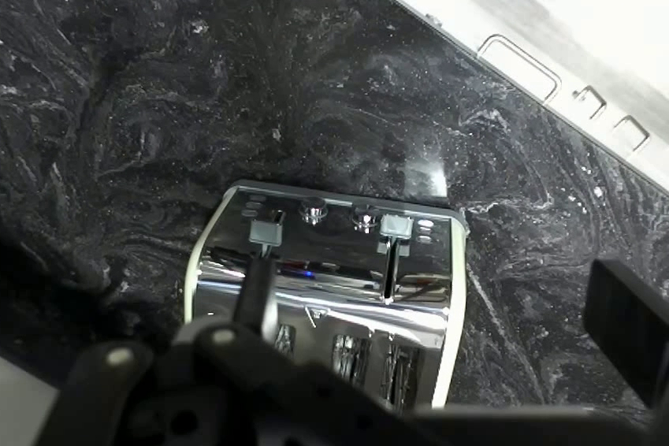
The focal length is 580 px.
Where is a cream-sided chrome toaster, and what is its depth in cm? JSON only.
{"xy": [332, 278], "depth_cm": 55.8}
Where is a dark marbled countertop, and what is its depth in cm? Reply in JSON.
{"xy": [128, 112], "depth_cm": 65.0}
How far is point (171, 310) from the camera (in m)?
0.774
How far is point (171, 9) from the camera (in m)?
0.589
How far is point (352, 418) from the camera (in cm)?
8.5
